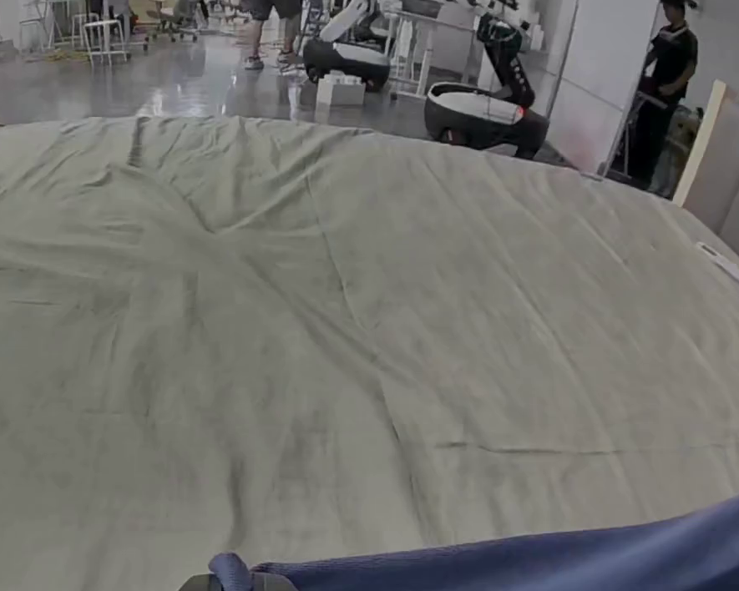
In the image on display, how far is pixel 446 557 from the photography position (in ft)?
0.454

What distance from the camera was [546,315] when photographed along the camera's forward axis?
0.512 metres

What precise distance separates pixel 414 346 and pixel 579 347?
0.650 ft

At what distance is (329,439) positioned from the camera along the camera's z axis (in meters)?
0.303

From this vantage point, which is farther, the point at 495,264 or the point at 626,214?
the point at 626,214

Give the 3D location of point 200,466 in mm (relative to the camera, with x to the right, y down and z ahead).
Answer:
(-100, 103, 261)

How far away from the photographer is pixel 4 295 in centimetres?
34.1

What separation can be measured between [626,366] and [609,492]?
0.188 metres

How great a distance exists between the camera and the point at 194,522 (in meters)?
0.230

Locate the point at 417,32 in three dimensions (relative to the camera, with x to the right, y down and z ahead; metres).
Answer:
(0.552, -2.368, 3.977)

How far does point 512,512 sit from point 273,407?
179 mm

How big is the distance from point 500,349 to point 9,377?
41.6 cm

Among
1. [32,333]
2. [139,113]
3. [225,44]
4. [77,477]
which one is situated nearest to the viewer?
[77,477]

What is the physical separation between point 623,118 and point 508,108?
0.709 m

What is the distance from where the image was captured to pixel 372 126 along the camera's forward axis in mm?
2969

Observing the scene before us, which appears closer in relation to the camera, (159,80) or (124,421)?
(124,421)

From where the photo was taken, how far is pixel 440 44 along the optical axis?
435.6 cm

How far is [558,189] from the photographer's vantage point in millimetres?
933

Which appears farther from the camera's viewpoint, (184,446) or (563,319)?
(563,319)

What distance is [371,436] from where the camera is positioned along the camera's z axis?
0.314 metres

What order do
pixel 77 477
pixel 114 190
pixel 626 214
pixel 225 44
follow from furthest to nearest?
pixel 225 44
pixel 626 214
pixel 114 190
pixel 77 477

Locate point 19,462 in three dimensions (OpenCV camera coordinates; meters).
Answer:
(-0.212, 0.100, 0.223)

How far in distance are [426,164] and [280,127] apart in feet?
0.913
